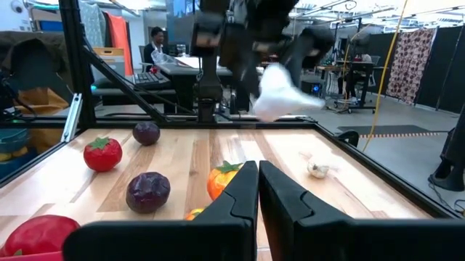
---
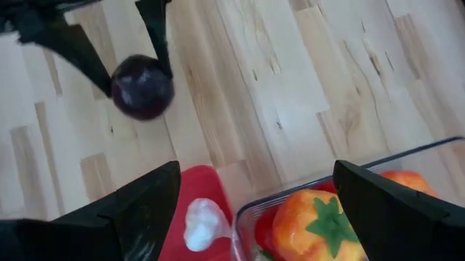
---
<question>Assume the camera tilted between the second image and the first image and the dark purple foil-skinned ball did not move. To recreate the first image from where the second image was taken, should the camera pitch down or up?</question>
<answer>up</answer>
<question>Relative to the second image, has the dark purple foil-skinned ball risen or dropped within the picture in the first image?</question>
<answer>dropped</answer>
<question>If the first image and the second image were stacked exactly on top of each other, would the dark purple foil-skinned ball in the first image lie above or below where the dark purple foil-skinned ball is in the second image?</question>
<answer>below</answer>
